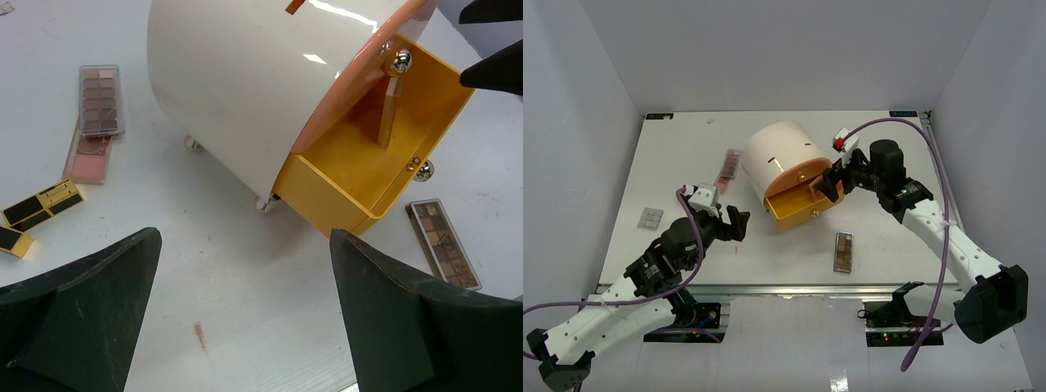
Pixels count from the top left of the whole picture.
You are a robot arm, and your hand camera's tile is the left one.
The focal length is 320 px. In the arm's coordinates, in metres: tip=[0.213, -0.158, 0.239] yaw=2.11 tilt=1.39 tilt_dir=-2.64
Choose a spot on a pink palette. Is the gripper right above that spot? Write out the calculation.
Pink palette: at (88, 160)
Spot straight below the gripper: (208, 314)
Offset right in the image ≈ -0.161 m
Offset up in the image ≈ 0.173 m
Image right, in the arm's axes = (cos(yaw), sin(yaw)) = (cos(2.11), sin(2.11)) = (-0.513, 0.858)
Image up, in the arm's axes = (-sin(yaw), cos(yaw)) = (-0.858, -0.513)
Move = offset right × image right + offset up × image up = -0.161 × (-0.513, 0.858) + 0.173 × (-0.858, -0.513) = (-0.066, -0.227) m
Target = tip + move = (0.213, -0.158) + (-0.066, -0.227) = (0.147, -0.385) m
Length of the move = √((-0.066)² + (-0.227)²) = 0.236 m
Lined up (within 0.02 m)? 0.236 ≥ 0.02, so no
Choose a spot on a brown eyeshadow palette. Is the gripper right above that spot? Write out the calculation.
Brown eyeshadow palette: at (100, 100)
Spot straight below the gripper: (208, 314)
Offset right in the image ≈ -0.164 m
Offset up in the image ≈ 0.263 m
Image right, in the arm's axes = (cos(yaw), sin(yaw)) = (cos(2.11), sin(2.11)) = (-0.513, 0.858)
Image up, in the arm's axes = (-sin(yaw), cos(yaw)) = (-0.858, -0.513)
Move = offset right × image right + offset up × image up = -0.164 × (-0.513, 0.858) + 0.263 × (-0.858, -0.513) = (-0.142, -0.276) m
Target = tip + move = (0.213, -0.158) + (-0.142, -0.276) = (0.071, -0.434) m
Length of the move = √((-0.142)² + (-0.276)²) = 0.310 m
Lined up (within 0.02 m)? 0.310 ≥ 0.02, so no
